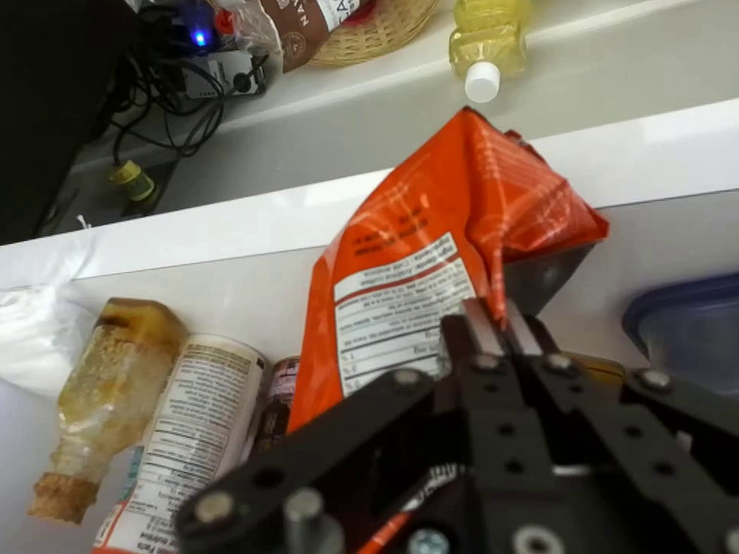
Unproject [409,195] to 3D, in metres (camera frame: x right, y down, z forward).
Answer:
(0.013, -0.026, 0.181)

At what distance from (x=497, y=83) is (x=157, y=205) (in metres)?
0.47

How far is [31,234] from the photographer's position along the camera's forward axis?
47.8 centimetres

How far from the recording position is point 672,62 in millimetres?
484

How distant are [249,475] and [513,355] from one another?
0.07m

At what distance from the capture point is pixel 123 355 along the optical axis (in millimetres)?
320

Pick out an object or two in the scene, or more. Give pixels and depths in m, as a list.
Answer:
- corked bottle [112, 385]: 0.312 m
- packet [366, 254]: 0.184 m

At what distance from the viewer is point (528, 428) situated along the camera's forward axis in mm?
97

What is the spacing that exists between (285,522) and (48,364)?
12.67 inches

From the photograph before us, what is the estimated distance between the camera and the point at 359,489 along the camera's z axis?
0.342ft

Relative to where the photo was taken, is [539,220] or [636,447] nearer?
[636,447]

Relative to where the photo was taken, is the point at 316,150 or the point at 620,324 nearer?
the point at 620,324

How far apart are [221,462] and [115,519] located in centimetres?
6.0

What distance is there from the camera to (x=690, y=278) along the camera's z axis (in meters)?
0.21

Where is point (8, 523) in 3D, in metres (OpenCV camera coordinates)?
(-0.237, 0.162, 0.376)

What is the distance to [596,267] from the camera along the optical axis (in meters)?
0.22

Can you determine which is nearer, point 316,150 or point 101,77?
point 101,77

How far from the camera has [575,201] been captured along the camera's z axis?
0.17 m
